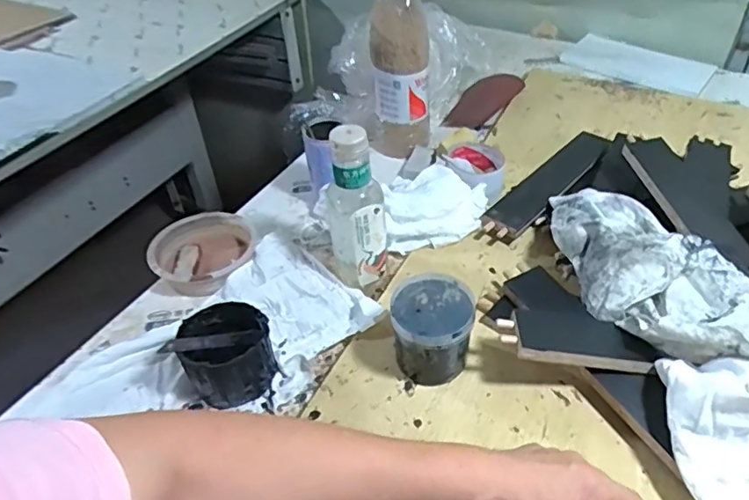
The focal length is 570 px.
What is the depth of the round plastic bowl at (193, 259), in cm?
71.1
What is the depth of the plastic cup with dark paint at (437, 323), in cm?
57.6
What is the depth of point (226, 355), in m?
0.535
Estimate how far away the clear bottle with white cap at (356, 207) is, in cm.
65.1
